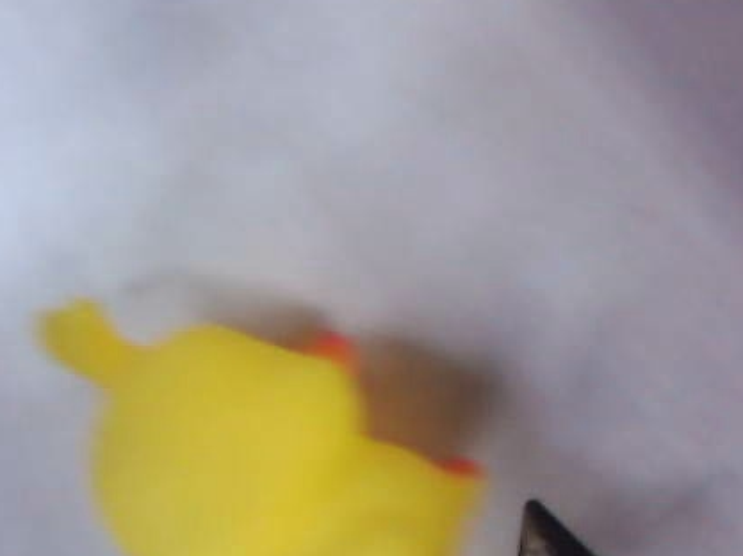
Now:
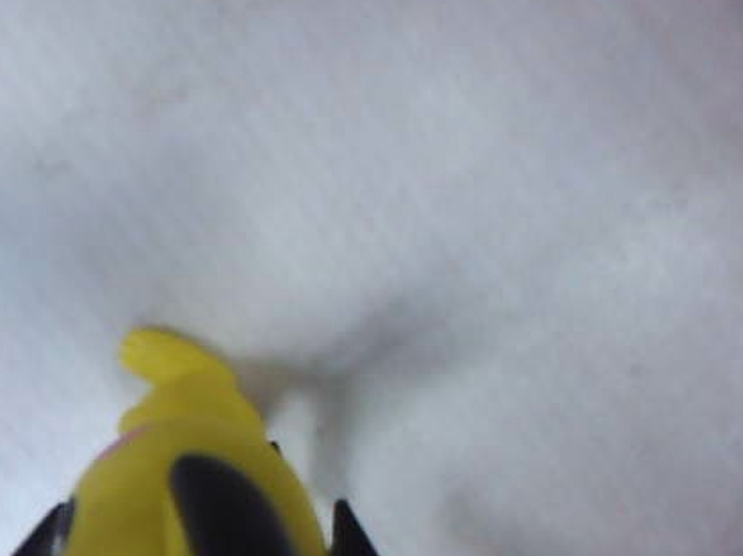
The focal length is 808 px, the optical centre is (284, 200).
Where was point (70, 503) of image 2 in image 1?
on the gripper
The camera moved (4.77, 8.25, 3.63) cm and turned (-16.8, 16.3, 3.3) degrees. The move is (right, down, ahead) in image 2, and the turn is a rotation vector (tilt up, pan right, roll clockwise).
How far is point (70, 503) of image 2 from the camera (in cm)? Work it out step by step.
Match in image 1: it moves with the camera, so can't triangulate
Depth by eye ≈ 8.6 cm
